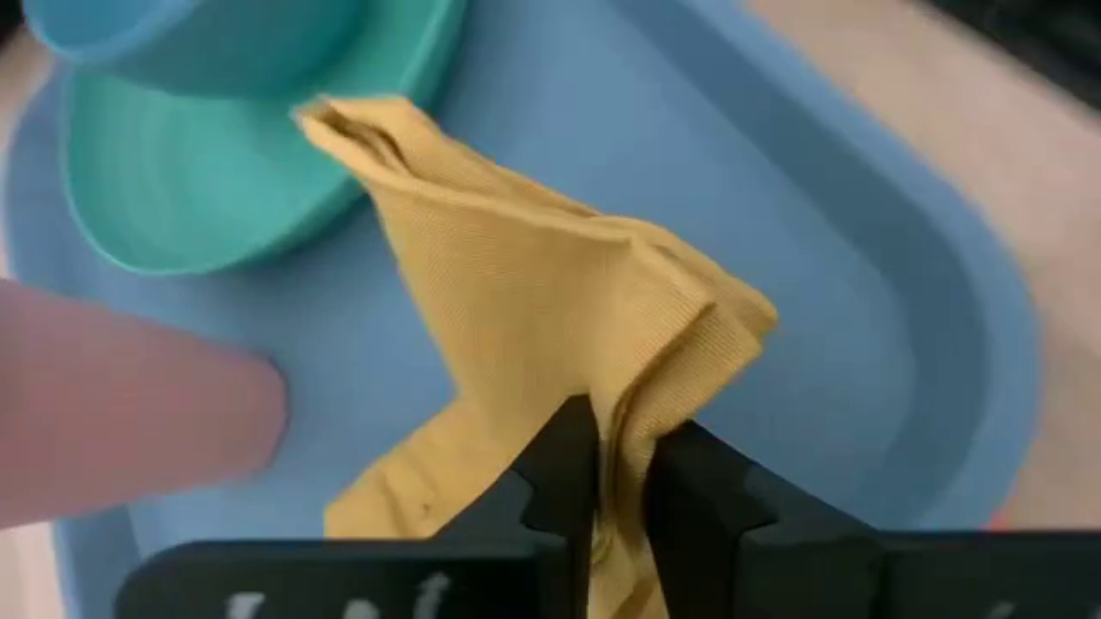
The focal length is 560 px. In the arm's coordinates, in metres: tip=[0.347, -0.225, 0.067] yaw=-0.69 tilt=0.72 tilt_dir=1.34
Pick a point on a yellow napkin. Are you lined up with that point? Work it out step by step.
Yellow napkin: pixel (645, 404)
Going straight down, the gripper lands at: (606, 412)
Gap right in the image: about 0.013 m
Gap up in the image: about -0.001 m
Image right, in the arm's axes = (cos(yaw), sin(yaw)) = (cos(-0.69), sin(-0.69)) = (0.771, -0.637)
Image up, in the arm's axes = (-sin(yaw), cos(yaw)) = (0.637, 0.771)
Move = gap right * image right + gap up * image up = 0.013 * (0.771, -0.637) + (-0.001) * (0.637, 0.771) = (0.009, -0.009) m
New position = tip + move = (0.347, -0.225) + (0.009, -0.009) = (0.356, -0.234) m
Length of the move = sqrt(0.009^2 + (-0.009)^2) = 0.013 m
Lined up (within 0.02 m)? 0.013 < 0.02, so yes
